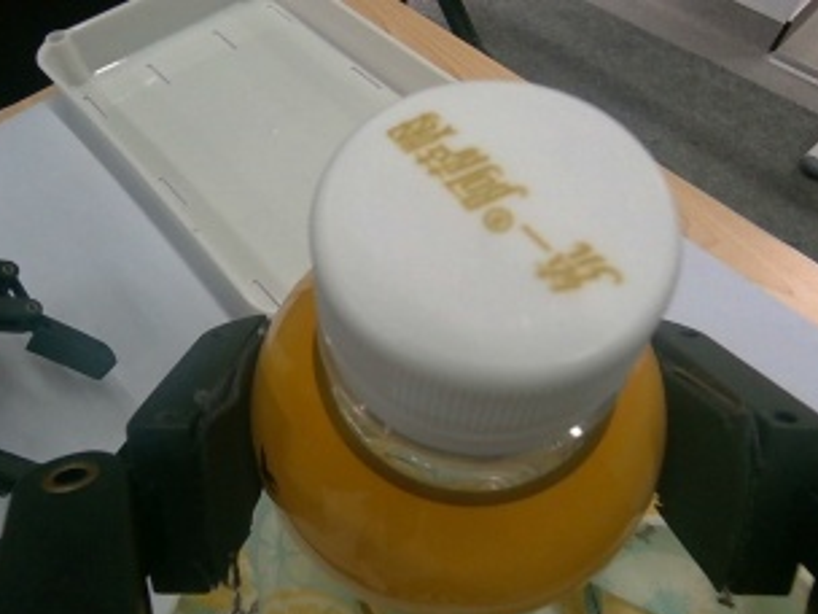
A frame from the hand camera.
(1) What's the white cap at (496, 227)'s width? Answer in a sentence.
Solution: It's about 0.032 meters across.
